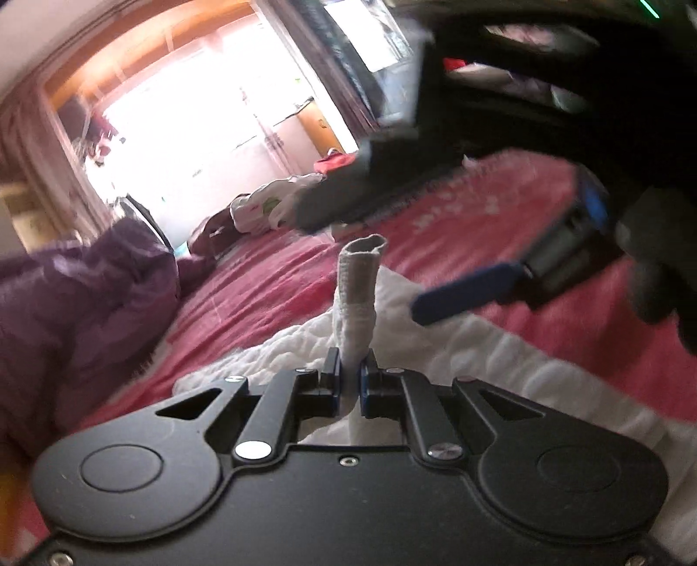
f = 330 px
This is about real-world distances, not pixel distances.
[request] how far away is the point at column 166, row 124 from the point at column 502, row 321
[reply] 371 cm
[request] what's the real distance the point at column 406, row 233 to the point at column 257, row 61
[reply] 359 cm
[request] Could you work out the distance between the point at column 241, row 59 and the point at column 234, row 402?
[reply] 384 cm
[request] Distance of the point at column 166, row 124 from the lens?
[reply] 277 cm
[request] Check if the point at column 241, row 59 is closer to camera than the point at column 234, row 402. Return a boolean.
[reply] false
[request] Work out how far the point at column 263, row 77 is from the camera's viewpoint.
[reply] 295 cm
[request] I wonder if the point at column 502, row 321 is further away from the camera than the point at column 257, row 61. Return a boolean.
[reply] false
